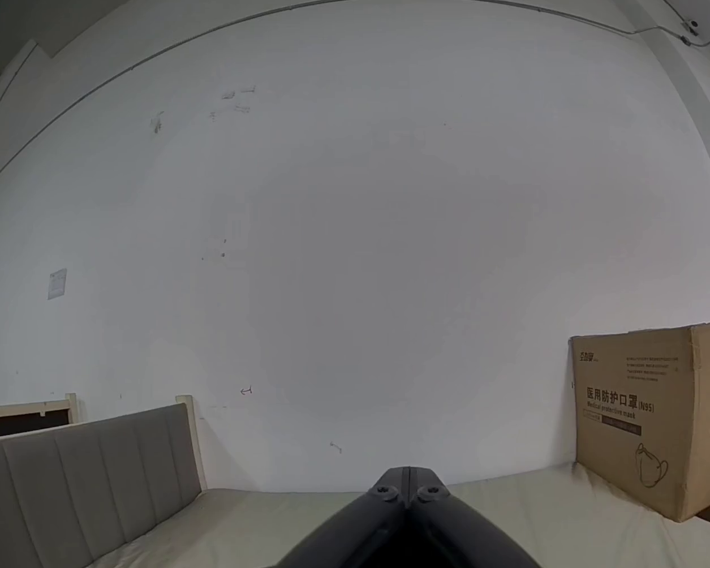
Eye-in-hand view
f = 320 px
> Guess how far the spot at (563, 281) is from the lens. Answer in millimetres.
roughly 1063 millimetres
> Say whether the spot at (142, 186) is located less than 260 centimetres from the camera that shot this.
yes
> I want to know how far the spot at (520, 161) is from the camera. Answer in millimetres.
roughly 1193 millimetres
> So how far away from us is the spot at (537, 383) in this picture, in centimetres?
roughly 100.1 centimetres
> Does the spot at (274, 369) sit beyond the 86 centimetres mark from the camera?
yes
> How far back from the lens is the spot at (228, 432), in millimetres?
roughly 1130 millimetres
